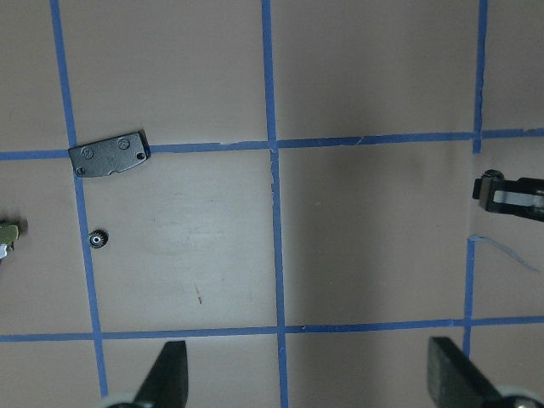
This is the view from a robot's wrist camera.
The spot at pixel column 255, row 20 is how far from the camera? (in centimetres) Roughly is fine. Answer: roughly 45 centimetres
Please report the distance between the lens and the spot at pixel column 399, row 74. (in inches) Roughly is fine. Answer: roughly 18 inches
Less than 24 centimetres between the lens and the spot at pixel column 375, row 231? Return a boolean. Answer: false
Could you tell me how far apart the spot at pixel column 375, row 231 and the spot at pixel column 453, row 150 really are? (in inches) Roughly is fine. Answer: roughly 5 inches
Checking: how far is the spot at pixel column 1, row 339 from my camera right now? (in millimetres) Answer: roughly 520 millimetres
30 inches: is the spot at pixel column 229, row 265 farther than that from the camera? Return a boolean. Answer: false
